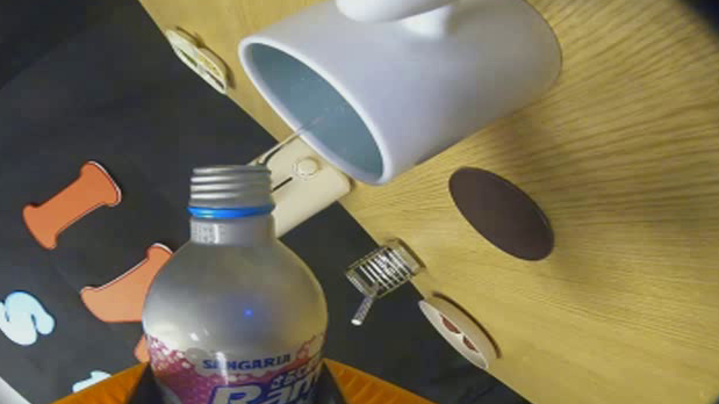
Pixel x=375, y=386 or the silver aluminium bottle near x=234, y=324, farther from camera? pixel x=375, y=386
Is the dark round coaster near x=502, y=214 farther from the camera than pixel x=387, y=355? no
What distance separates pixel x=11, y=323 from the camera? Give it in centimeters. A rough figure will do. 63 cm
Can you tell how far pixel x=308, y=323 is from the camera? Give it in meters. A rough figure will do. 0.11 m
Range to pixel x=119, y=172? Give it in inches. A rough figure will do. 28 in
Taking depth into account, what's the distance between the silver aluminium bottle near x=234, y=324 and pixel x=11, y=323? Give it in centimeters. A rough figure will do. 106 cm
